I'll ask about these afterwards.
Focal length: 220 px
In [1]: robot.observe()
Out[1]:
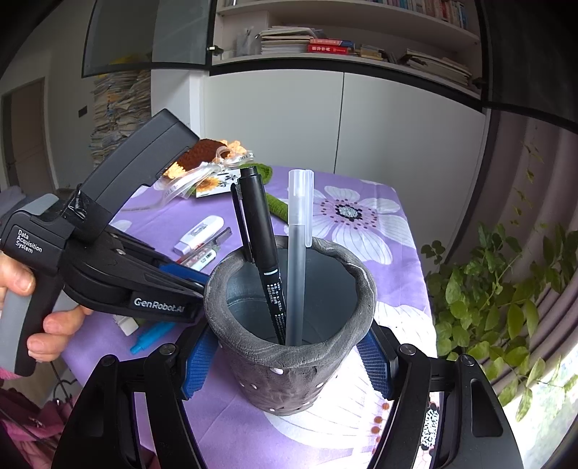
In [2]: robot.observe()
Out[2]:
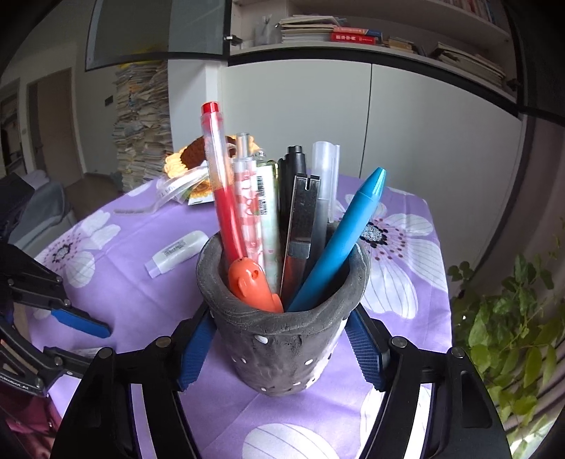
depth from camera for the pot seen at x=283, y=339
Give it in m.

0.067 m.

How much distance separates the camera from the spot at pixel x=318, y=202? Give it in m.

0.092 m.

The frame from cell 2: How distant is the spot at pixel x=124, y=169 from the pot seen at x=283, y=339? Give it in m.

1.760 m.

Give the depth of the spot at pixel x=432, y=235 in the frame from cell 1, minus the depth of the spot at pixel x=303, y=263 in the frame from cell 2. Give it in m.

0.642 m.

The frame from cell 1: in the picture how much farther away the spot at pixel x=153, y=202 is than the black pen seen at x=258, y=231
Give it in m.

0.280 m.

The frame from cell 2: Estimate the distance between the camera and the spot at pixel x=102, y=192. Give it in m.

1.694 m.

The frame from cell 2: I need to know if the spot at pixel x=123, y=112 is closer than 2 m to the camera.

Yes.

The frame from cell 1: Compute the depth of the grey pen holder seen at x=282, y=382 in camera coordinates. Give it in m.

0.072 m.

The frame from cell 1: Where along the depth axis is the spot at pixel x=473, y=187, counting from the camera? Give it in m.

0.576 m.

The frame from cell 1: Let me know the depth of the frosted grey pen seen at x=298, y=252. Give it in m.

0.102 m.

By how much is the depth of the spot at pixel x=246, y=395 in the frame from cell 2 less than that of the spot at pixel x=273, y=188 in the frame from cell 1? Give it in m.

0.311 m.

